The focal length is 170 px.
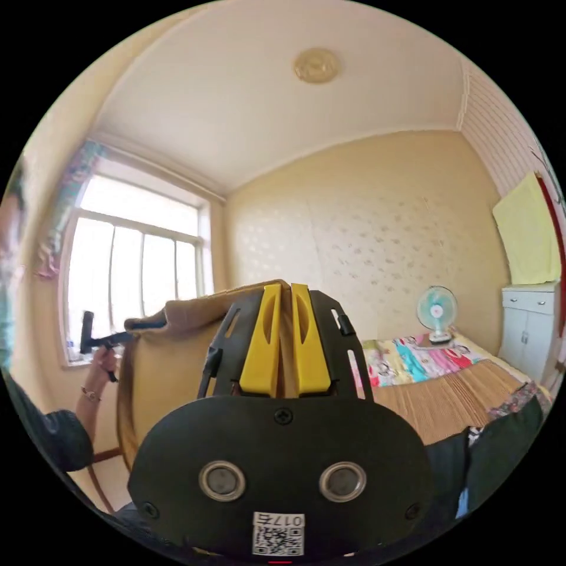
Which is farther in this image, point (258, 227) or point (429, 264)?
point (258, 227)

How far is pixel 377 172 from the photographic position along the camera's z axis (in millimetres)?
1522

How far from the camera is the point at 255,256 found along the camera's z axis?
7.858 ft

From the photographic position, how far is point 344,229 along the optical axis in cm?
178.6

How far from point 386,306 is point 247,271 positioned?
194.0cm

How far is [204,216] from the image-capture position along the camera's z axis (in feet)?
8.347

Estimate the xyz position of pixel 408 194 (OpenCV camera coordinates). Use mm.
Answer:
(1433, -1092, 1371)

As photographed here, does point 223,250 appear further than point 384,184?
Yes

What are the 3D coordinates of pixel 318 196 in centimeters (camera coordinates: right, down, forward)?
(45.5, -120.7, 191.5)

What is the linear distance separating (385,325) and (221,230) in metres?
2.838

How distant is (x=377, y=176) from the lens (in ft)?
5.014

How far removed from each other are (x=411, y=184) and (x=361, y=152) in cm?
77.8

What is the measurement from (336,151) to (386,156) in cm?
68.6

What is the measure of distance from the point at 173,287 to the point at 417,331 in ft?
10.216

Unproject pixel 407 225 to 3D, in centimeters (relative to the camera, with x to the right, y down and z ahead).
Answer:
(136.3, -70.8, 142.7)

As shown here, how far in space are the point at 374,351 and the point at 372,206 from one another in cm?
156.0

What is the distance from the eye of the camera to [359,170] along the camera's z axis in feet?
5.323

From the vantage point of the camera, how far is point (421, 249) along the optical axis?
4.500ft

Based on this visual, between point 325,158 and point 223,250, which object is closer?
point 325,158

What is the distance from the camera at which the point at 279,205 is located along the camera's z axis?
86.19 inches

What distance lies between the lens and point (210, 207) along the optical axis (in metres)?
2.516
